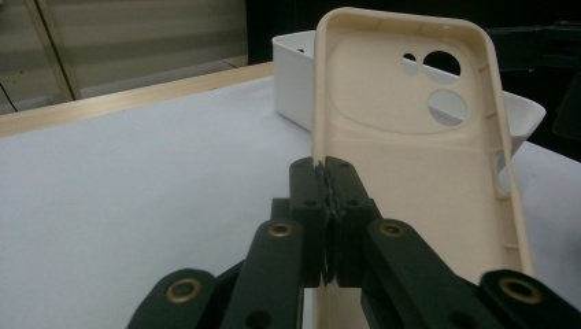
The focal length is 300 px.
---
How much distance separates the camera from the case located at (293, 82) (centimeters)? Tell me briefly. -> Maybe 34.8 centimetres.
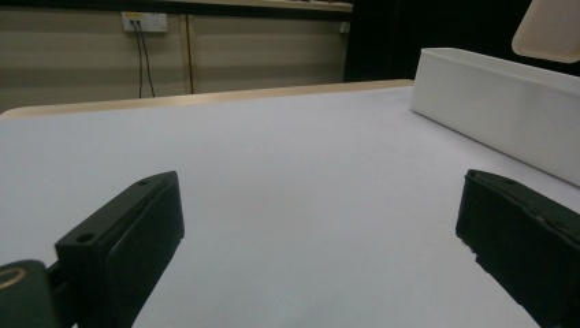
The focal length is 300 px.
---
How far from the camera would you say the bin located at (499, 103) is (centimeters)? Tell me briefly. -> 36.4 centimetres or so.
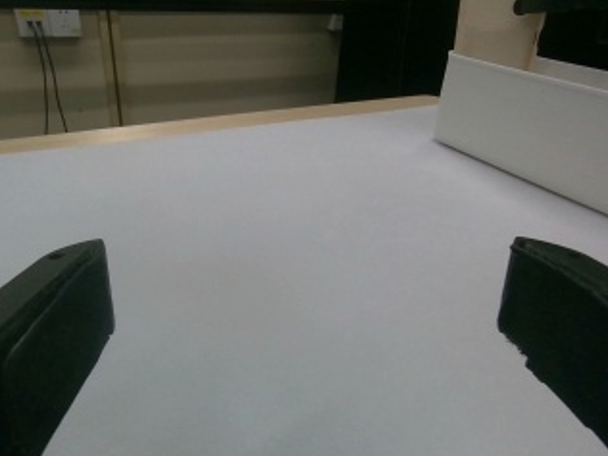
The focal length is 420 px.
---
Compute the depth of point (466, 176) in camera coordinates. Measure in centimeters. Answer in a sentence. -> I'd say 41.9 centimetres.
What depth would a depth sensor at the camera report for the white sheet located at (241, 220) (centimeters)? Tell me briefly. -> Approximately 30.5 centimetres.
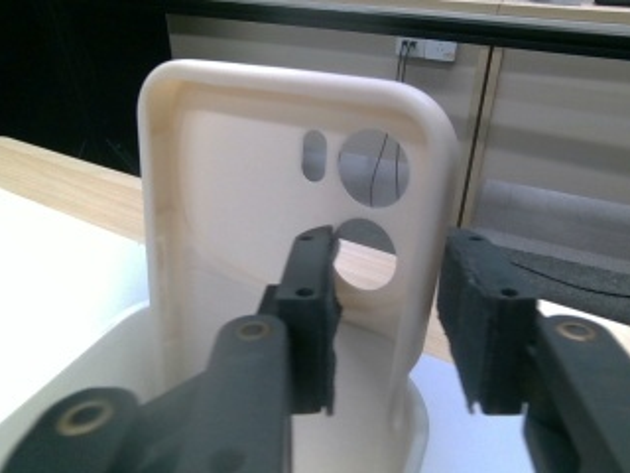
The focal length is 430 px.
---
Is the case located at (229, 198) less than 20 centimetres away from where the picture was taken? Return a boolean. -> True
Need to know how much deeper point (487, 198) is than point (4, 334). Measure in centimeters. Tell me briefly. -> Approximately 111.6 centimetres.
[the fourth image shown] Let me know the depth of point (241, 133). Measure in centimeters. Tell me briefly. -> Approximately 11.0 centimetres.
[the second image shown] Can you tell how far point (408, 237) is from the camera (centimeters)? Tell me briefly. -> Close to 23.8 centimetres.
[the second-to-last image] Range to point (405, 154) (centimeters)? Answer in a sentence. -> I'd estimate 44.7 centimetres.
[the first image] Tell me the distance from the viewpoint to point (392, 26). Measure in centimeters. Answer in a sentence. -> It's about 13.1 centimetres away.
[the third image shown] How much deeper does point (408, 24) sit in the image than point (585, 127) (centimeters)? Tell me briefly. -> Around 102.5 centimetres, I think.
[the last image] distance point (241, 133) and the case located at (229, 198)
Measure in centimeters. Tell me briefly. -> Roughly 1.9 centimetres.
